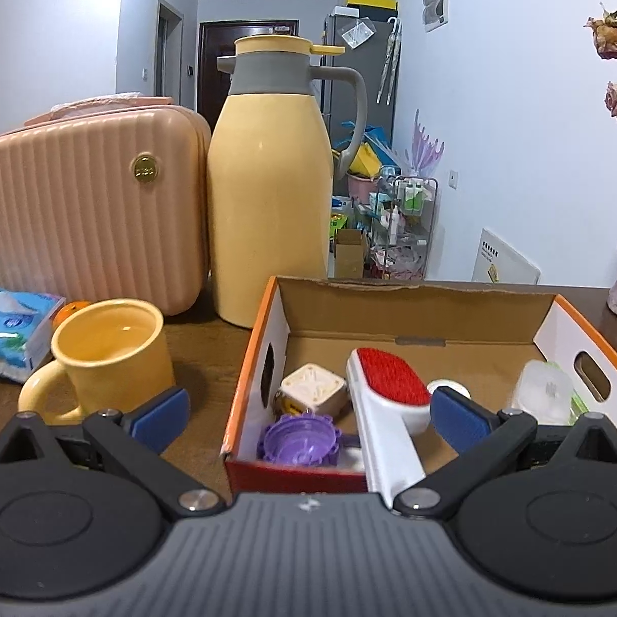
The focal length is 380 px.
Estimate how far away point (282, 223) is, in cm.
37.7
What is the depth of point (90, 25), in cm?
174.9
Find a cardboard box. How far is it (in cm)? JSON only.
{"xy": [414, 309], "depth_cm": 39.0}
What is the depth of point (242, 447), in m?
0.20
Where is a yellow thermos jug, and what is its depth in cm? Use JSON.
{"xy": [272, 192], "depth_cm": 36.0}
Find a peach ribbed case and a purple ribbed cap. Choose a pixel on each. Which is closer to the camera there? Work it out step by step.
Peach ribbed case: pixel (85, 212), depth ≈ 33.9 cm
Purple ribbed cap: pixel (302, 438), depth ≈ 23.6 cm
Depths: 23.6 < 33.9
Closer to the camera: purple ribbed cap
